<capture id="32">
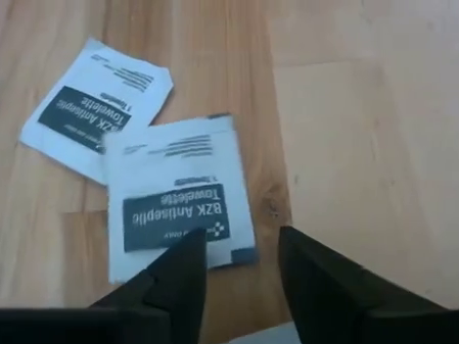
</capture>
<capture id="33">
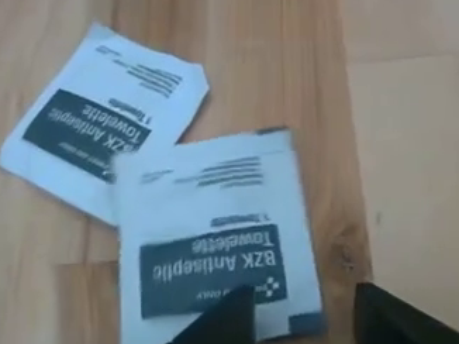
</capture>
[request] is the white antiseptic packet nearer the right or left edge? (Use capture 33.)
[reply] Left.
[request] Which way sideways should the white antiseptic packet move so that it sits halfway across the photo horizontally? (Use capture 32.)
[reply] Right.
